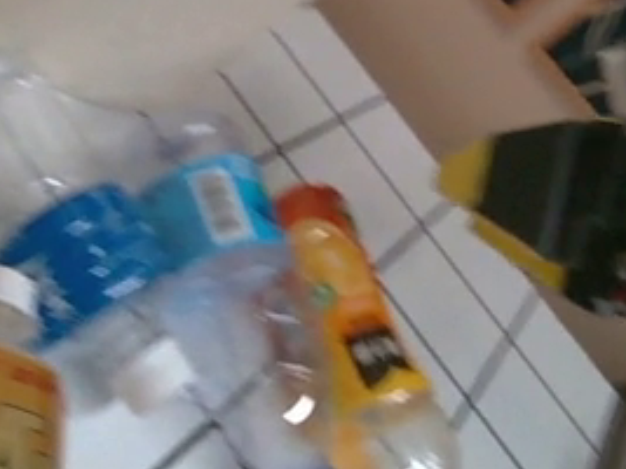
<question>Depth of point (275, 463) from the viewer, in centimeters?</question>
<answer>44.5 centimeters</answer>
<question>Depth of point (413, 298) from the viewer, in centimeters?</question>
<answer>63.4 centimeters</answer>
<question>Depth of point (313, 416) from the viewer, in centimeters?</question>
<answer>47.7 centimeters</answer>
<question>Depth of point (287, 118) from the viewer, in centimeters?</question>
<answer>64.3 centimeters</answer>
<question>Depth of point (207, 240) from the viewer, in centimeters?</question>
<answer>43.4 centimeters</answer>
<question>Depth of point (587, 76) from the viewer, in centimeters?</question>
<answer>77.3 centimeters</answer>
